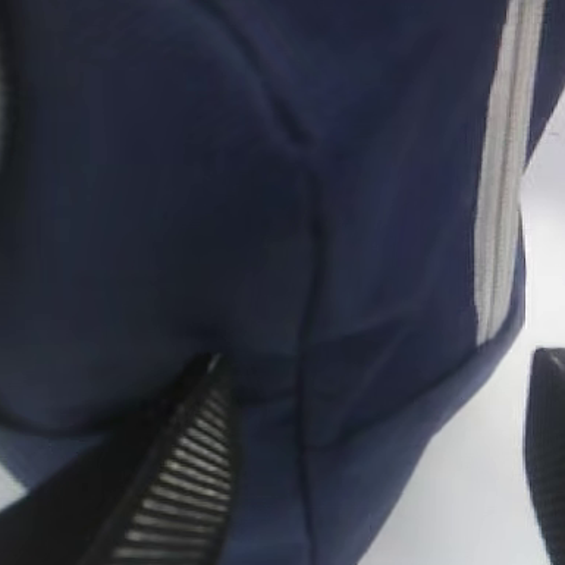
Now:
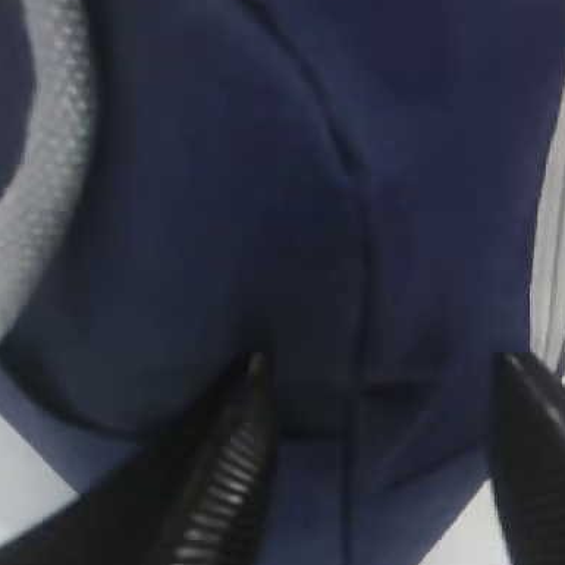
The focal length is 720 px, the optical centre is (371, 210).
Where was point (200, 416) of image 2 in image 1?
on the gripper
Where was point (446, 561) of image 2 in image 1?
[460, 495]
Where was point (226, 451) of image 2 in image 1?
on the gripper
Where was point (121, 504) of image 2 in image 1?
on the gripper
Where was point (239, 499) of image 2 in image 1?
on the gripper
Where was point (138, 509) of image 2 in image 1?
on the gripper
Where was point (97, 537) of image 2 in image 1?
on the gripper
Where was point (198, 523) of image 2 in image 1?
on the gripper
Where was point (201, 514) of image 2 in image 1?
on the gripper
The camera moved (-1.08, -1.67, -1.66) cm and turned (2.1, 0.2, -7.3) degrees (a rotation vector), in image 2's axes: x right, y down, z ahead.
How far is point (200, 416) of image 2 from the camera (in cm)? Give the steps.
Same point in image 1: it moves with the camera, so can't triangulate
Estimated depth ≈ 9.3 cm
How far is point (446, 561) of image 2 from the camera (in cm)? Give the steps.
Same point in image 1: (460, 495)
Lens distortion: small
Without the rotation = (460, 495) rotated by (-2.1, -0.2, 7.3) degrees = (420, 535)
Disparity in x = 420 − 446 = -26 px
Pixels from centre = 420 − 371 = 49 px
Depth = (focal length × move right − pixels from centre × move ahead) / disparity = (720 × (-1.08) − 49 × (-1.66)) / (-26) = (-777.6 − (-81.34)) / (-26) = -696.26 / (-26) = 26.8 cm
